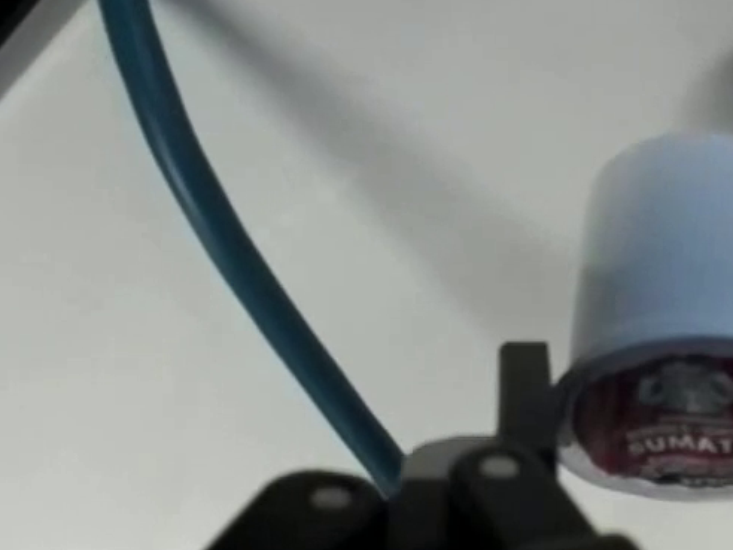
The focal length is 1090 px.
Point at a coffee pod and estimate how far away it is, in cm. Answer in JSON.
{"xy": [702, 252], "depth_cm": 16.4}
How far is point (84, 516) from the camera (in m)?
0.375
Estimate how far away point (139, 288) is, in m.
0.279
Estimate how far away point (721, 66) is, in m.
0.219
